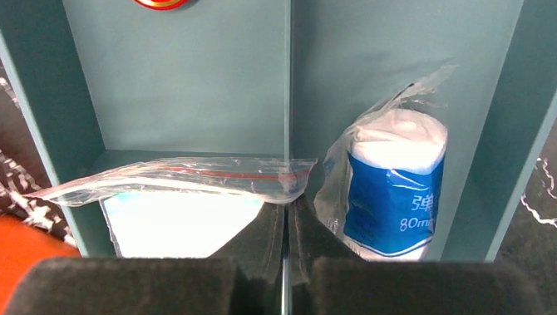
(1) hey which is further back, the surface at column 114, row 103 or the surface at column 377, row 22
a. the surface at column 377, row 22 b. the surface at column 114, row 103
Solution: b
(2) hey which is further back, the surface at column 346, row 104 or the surface at column 510, row 255
a. the surface at column 346, row 104 b. the surface at column 510, row 255
Solution: b
(3) At what distance from the camera does the surface at column 112, row 93 appear?
a. 71 mm b. 284 mm c. 142 mm
Solution: c
(4) How far back from the lens is the surface at column 179, row 242?
a. 139 mm b. 504 mm c. 265 mm
Solution: a
(5) Range to the surface at column 108, row 112?
a. 316 mm b. 146 mm
Solution: b
(6) So how far is the surface at column 112, row 93 from the surface at column 114, row 103? Use mm.
Solution: 4 mm.
